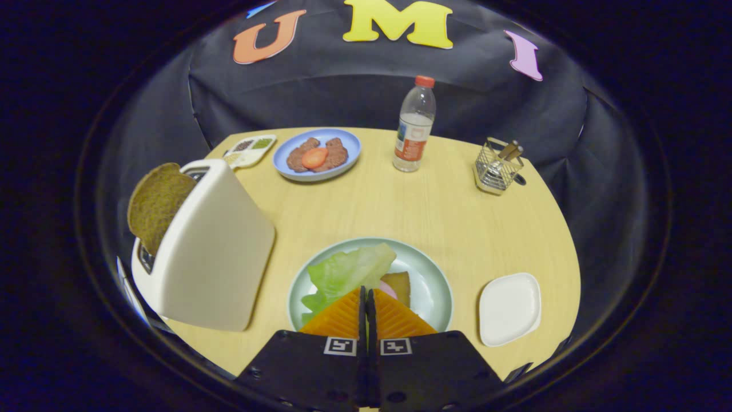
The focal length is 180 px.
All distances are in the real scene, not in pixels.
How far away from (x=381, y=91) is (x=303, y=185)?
18.09 inches

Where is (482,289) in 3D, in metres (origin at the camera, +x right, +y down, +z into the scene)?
(0.172, 0.143, 0.220)

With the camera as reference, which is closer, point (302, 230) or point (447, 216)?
point (302, 230)

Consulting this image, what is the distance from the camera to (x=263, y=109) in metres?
0.512

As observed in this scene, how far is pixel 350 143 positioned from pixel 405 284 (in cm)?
37.4

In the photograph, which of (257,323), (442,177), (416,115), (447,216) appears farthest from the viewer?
(442,177)

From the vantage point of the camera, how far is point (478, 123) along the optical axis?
1.786 ft

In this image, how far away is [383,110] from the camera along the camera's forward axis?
0.562m

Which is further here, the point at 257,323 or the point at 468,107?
the point at 468,107

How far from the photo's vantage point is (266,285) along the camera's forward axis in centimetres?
21.2

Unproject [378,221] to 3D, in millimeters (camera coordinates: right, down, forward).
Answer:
(11, 23, 305)

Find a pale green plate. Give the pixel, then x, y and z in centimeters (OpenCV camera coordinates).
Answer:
(431,286), at (8.1, 12.0, 21.9)

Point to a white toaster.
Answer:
(214, 251)

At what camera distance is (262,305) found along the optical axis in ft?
0.624

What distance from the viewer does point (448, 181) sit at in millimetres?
381

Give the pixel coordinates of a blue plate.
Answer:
(349, 142)

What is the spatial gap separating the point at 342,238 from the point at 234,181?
0.181 metres

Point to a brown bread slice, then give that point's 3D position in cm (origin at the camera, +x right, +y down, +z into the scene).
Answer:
[400, 284], at (3.7, 11.0, 21.5)

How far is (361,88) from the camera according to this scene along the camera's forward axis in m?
0.491

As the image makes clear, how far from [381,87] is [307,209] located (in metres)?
0.521

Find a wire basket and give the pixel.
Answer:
(498, 169)

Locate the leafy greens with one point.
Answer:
[345, 272]

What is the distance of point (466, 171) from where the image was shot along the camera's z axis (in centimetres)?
40.7
